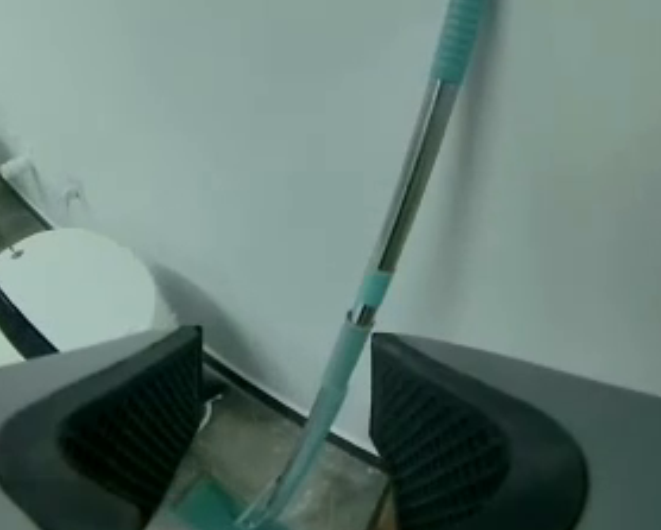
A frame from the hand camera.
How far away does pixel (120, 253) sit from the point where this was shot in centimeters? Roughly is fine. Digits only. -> 55
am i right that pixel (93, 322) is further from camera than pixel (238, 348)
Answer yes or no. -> No
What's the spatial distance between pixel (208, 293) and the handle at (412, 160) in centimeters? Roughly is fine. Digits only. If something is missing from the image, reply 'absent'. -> 53
